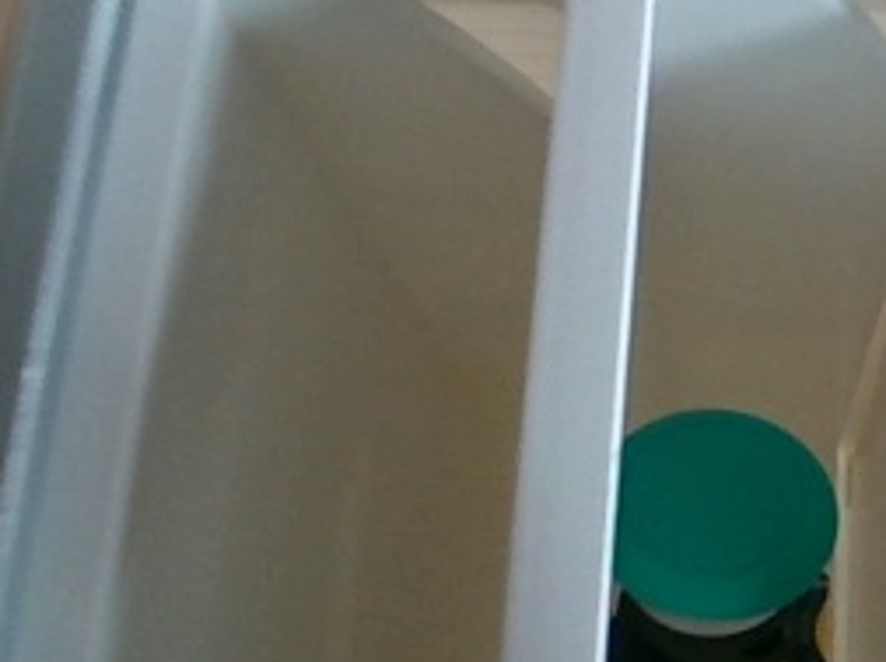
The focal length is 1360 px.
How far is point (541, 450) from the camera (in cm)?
16.7
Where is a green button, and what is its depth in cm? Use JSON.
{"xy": [726, 513], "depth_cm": 20.5}
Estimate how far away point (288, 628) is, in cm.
23.0
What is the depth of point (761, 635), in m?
0.212
